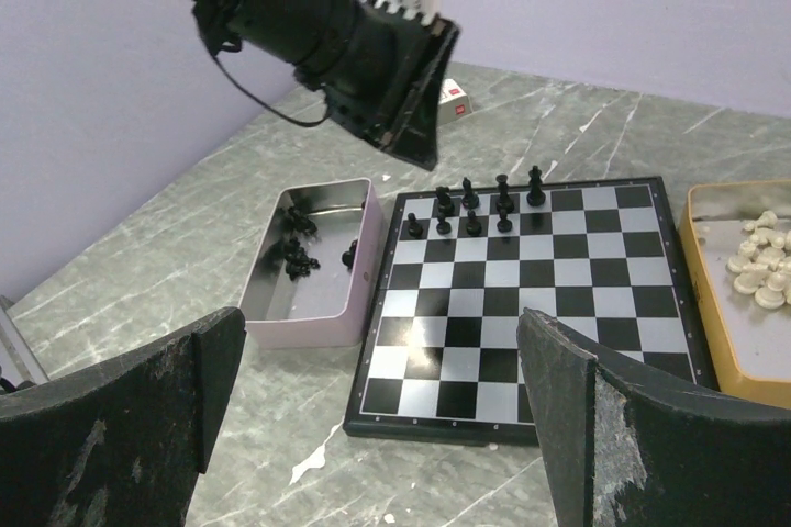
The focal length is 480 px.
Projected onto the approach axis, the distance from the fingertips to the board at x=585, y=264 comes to 19.9 cm.
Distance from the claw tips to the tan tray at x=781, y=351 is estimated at 37.0 cm.
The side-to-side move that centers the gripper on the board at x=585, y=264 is 17.7 cm to the right.
